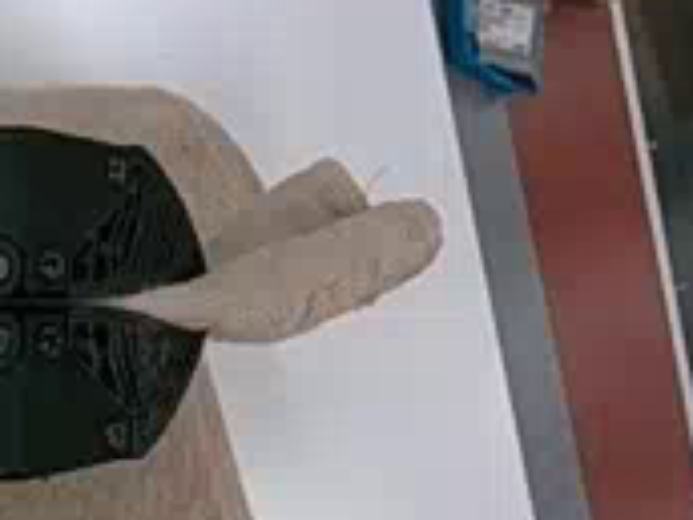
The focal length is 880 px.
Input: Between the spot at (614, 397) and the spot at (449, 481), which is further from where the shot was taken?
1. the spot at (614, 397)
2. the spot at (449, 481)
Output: 1
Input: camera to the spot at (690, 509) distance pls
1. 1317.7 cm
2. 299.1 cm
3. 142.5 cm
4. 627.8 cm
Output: 2
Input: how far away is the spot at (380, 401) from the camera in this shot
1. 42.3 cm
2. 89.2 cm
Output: 1
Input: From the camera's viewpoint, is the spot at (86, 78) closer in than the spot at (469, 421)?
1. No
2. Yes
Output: 2
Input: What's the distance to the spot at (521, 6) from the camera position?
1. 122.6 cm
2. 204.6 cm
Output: 2
